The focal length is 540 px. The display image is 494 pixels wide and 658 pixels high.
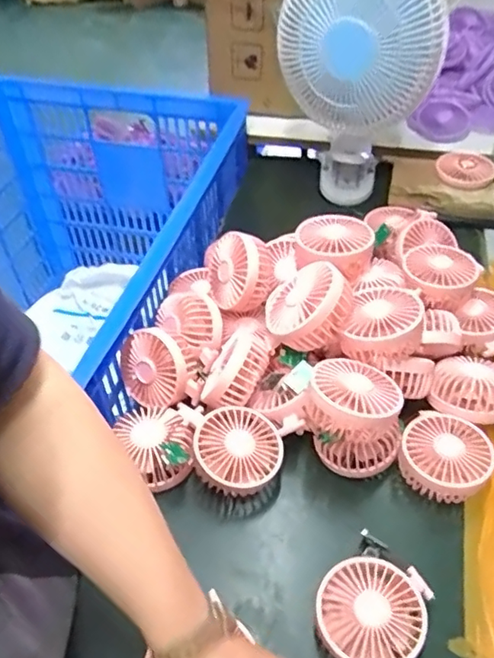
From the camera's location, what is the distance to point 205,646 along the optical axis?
30.5 centimetres

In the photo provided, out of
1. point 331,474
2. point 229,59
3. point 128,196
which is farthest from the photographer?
point 128,196

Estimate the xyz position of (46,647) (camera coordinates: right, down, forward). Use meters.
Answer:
(-0.136, 0.215, 0.337)

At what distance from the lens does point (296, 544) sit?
1.621ft

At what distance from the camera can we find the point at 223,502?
1.712ft

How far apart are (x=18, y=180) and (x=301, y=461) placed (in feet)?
2.789

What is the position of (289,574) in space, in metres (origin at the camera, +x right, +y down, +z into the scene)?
(0.039, 0.229, 0.471)

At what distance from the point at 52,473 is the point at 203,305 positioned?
33.2 centimetres

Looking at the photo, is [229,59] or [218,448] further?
[229,59]

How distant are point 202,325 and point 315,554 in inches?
10.84

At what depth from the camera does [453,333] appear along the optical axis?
0.577 m

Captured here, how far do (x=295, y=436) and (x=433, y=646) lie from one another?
236 millimetres

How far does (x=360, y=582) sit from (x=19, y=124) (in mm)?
983

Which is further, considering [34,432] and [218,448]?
[218,448]

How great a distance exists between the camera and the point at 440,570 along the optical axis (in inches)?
18.37

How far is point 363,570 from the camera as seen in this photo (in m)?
0.425

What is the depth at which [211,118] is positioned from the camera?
0.941 meters

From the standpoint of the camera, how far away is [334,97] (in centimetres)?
76.7

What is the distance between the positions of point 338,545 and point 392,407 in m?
0.145

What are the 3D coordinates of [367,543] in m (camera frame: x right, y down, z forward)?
(0.115, 0.206, 0.488)

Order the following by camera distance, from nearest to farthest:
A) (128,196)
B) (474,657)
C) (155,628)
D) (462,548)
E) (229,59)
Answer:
(155,628) < (474,657) < (462,548) < (229,59) < (128,196)

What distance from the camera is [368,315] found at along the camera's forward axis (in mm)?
541
